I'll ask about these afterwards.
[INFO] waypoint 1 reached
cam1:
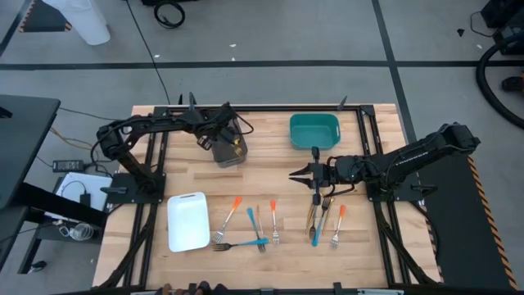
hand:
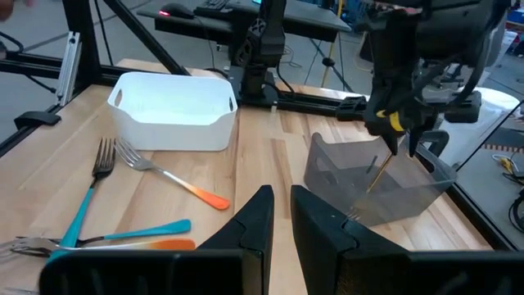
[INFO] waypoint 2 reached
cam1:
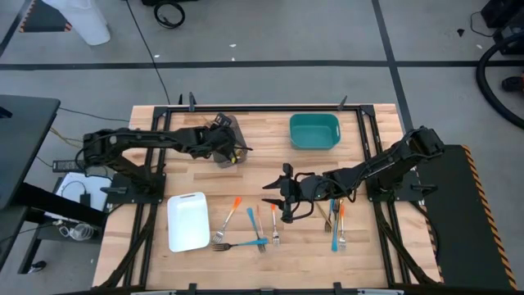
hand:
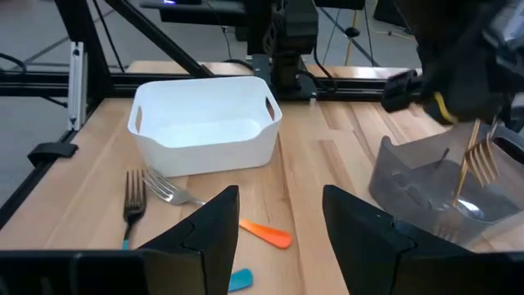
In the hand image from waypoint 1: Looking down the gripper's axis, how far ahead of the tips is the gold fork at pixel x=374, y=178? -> around 27.1 cm
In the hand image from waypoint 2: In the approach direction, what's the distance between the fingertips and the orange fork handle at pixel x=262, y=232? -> around 15.7 cm
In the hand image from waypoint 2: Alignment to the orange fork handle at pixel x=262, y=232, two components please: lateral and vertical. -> 0.8 cm to the left; 14.2 cm down
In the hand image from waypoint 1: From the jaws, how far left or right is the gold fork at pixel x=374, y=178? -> 16.6 cm to the right
